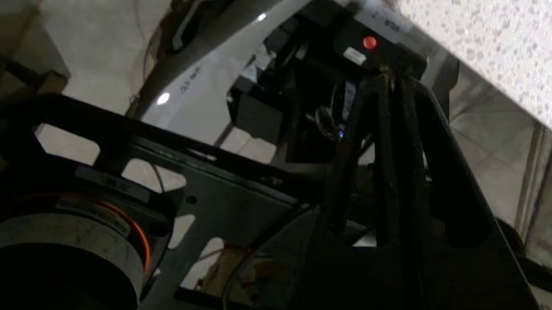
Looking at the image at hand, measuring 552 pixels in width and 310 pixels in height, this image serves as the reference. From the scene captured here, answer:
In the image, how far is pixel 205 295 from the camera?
357 millimetres

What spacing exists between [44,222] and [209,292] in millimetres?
132

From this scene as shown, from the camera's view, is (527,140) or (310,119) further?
(527,140)

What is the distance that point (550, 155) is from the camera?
54.84 inches

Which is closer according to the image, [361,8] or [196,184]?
[196,184]

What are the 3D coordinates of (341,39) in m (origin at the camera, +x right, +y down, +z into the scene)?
(0.122, -0.214, 0.906)

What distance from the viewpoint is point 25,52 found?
122.0 cm

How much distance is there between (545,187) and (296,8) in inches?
42.98

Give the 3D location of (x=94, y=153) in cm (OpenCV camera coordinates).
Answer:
(-9.8, -0.2, 29.4)

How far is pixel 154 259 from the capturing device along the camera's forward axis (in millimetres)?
311

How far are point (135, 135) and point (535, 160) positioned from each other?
1414 millimetres

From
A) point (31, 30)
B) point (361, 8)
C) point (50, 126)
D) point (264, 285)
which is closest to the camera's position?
point (50, 126)

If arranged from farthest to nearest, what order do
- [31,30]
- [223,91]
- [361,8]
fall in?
1. [31,30]
2. [223,91]
3. [361,8]

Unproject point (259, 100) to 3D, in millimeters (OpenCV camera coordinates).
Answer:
(-32, -116, 1059)

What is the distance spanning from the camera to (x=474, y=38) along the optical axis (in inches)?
8.58

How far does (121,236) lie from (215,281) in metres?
0.094

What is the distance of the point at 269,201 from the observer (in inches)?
12.48

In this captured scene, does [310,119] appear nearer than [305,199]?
No

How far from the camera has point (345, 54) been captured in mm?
927

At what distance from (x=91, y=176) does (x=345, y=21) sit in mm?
689

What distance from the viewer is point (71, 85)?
1272 millimetres

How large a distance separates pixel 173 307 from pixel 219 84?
0.678 meters

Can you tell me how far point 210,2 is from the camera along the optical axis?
2.949ft
